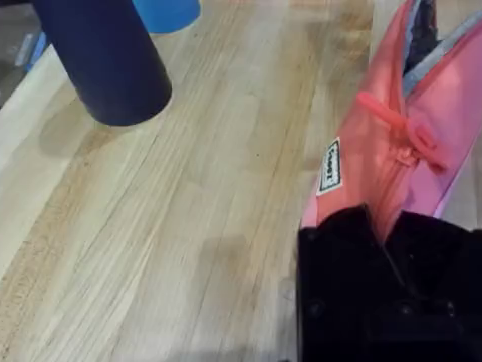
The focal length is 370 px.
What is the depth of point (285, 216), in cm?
27.1
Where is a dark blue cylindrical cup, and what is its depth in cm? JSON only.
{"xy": [94, 29], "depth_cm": 25.0}
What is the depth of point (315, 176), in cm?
29.0
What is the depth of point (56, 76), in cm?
34.4
